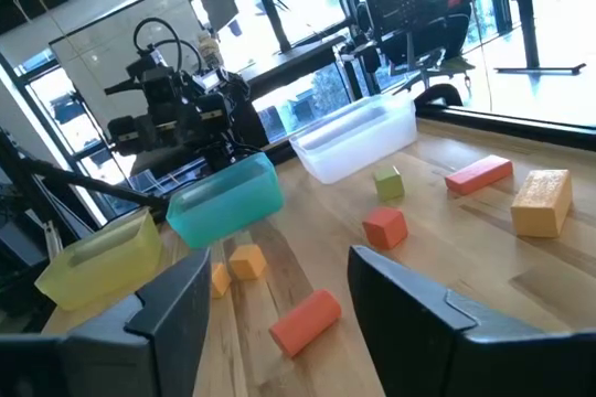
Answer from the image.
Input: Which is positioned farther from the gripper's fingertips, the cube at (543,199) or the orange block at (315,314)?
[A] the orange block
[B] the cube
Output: [B]
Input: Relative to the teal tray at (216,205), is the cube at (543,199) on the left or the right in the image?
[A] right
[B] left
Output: [A]
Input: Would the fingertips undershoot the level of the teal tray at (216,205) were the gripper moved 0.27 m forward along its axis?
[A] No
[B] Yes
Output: [B]
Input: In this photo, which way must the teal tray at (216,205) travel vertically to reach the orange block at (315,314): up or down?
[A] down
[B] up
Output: [A]
